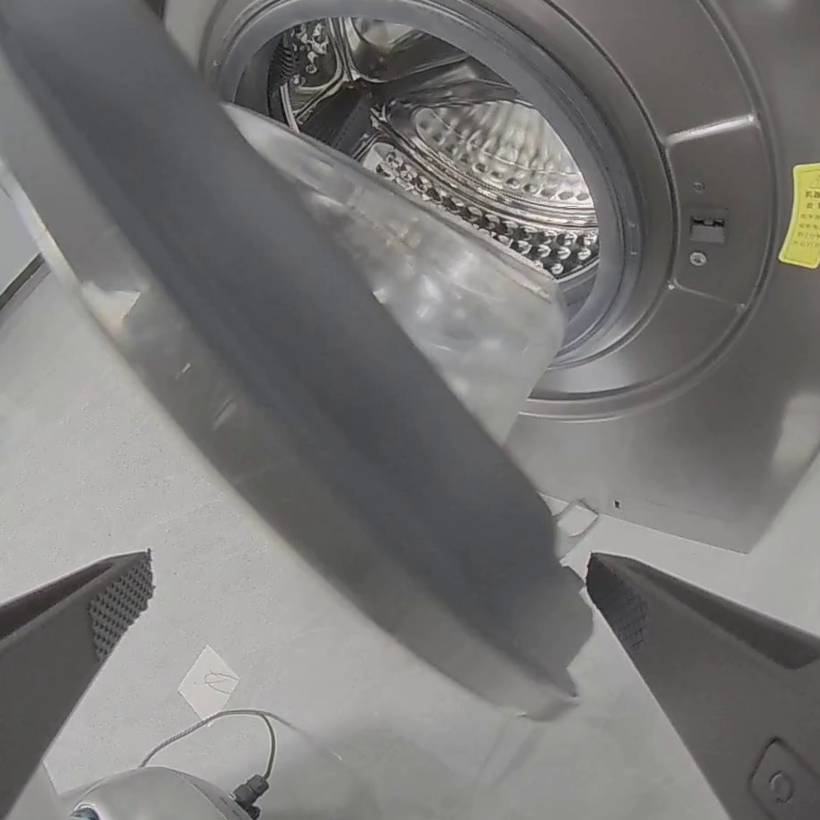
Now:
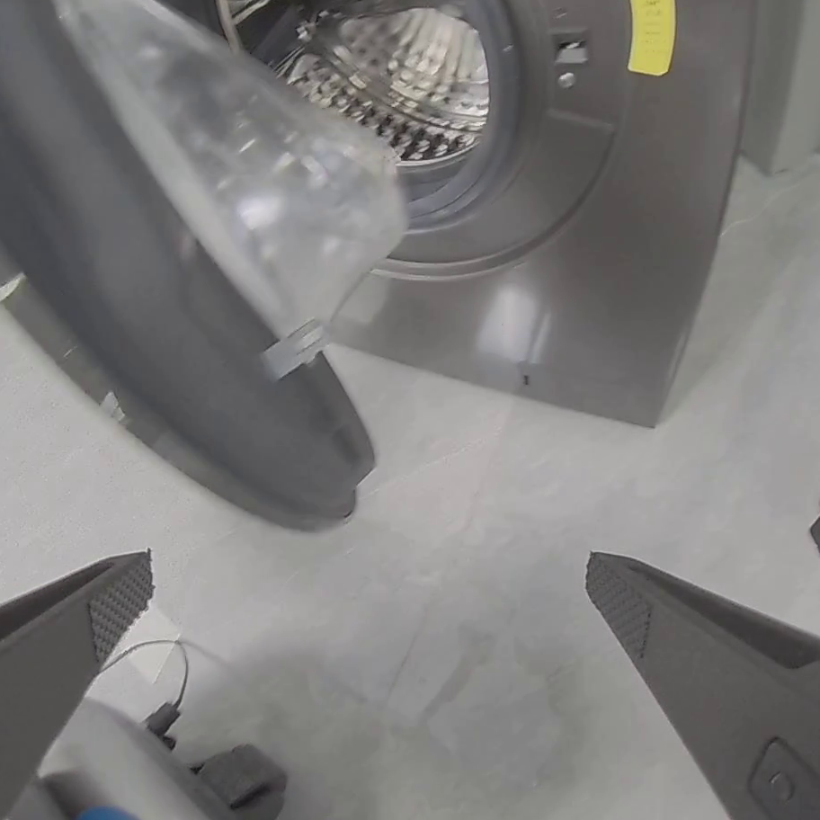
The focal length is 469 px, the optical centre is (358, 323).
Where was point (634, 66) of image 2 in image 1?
[784, 256]
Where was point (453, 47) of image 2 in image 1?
[539, 140]
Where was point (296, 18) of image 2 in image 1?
[369, 107]
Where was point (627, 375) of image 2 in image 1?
[724, 512]
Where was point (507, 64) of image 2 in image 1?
[629, 236]
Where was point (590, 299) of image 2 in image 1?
[694, 451]
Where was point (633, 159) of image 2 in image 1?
[762, 340]
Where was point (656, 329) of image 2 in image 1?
[761, 481]
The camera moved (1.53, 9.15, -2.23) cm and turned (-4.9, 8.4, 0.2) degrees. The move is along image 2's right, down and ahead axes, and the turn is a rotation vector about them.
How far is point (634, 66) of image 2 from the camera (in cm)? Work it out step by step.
Same point in image 1: (784, 256)
Lens distortion: too large to triangulate
Estimated depth ≈ 21.0 cm
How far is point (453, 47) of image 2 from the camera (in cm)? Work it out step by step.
Same point in image 1: (539, 140)
Lens distortion: too large to triangulate
Estimated depth ≈ 53.9 cm
